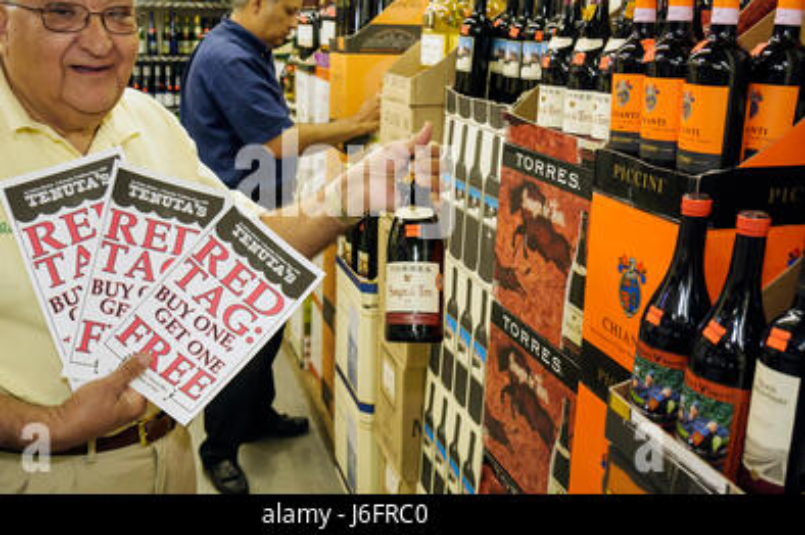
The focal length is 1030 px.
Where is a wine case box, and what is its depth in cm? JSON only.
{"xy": [356, 333], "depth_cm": 219.7}
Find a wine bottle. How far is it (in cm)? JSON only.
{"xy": [726, 356], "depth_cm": 101.0}
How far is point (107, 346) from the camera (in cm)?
121.6
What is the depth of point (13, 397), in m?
1.236
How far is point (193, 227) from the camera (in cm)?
124.8
